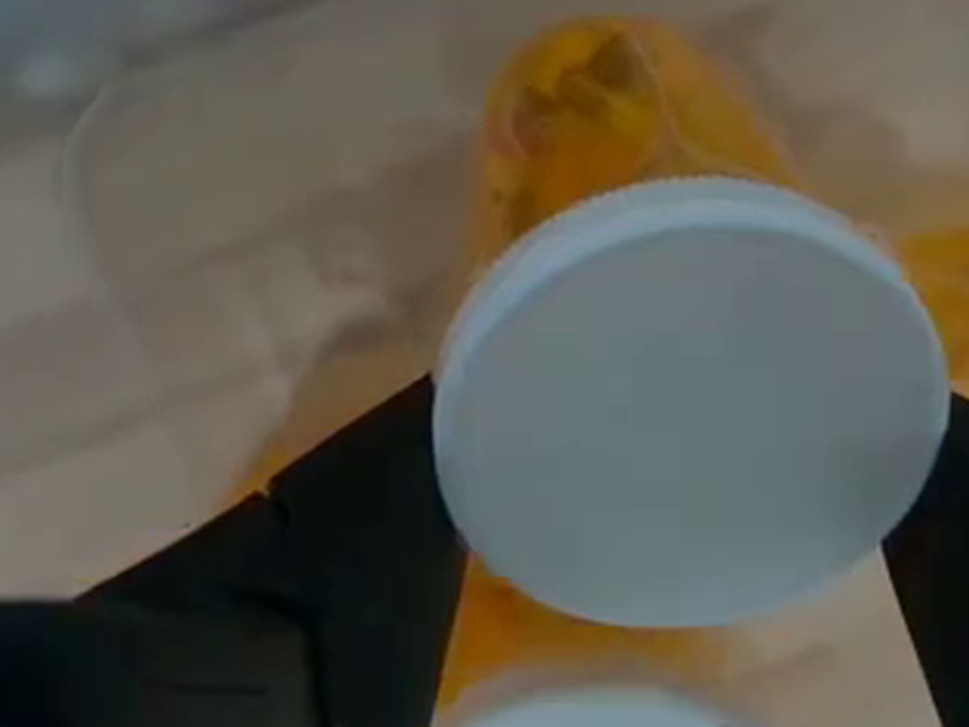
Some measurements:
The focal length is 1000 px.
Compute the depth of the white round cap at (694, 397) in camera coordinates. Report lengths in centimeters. 8.0
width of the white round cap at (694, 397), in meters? 0.042
